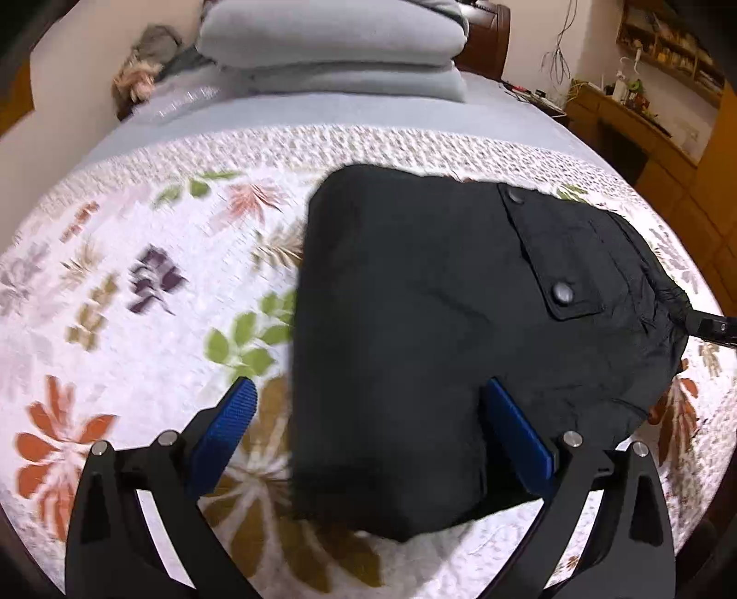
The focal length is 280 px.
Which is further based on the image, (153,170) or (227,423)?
(153,170)

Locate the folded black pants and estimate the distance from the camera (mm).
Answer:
[438, 332], 122 mm

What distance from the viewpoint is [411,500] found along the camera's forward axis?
8.1 centimetres

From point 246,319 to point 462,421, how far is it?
0.161 metres

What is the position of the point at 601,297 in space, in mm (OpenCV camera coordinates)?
(159, -4, 146)

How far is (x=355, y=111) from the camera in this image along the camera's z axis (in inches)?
20.21

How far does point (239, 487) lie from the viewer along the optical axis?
119 mm

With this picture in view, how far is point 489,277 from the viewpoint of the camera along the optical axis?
14.8 cm

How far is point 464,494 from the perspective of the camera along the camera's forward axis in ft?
0.268

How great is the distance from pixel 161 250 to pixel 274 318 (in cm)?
15.9

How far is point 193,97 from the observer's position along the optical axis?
0.489 m

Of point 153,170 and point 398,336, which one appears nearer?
point 398,336

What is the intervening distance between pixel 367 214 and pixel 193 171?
33.9 cm

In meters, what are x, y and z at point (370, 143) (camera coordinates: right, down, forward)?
(0.000, -0.265, 0.417)

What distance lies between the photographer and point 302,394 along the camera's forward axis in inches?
4.53

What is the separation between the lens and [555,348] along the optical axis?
12.6cm

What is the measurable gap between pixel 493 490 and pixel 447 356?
61 mm

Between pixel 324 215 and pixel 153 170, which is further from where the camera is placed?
pixel 153 170
